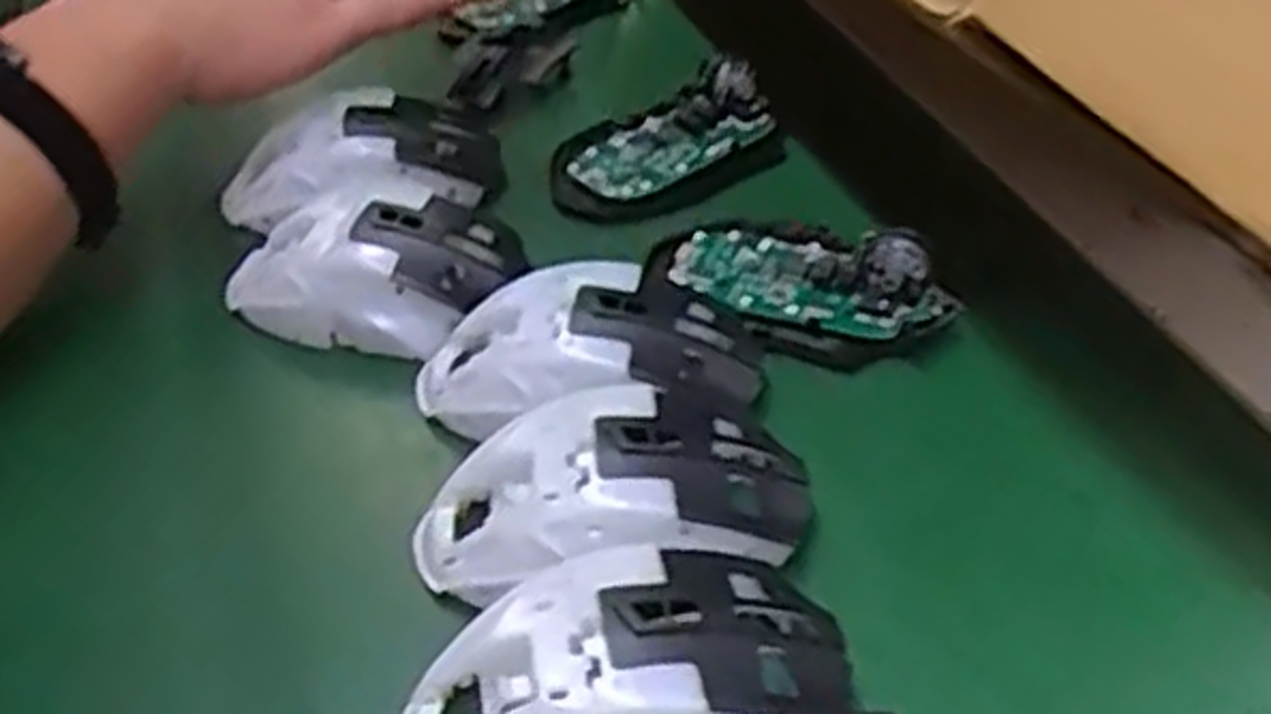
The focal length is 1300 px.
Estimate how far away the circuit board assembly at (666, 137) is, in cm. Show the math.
Opposite edges: (555, 204), (767, 98)
Real span ≈ 9.8 cm
Span in the image = √((767 - 555)² + (204 - 98)²) = 237 px
Distance = focal length · real span / span in the image = 1300 · 9.8 / 237 = 53.8 cm
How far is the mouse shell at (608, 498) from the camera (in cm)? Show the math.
Opposite edges: (411, 536), (809, 483)
Real span ≈ 11.6 cm
Span in the image = √((809 - 411)² + (536 - 483)²) = 402 px
Distance = focal length · real span / span in the image = 1300 · 11.6 / 402 = 37.5 cm
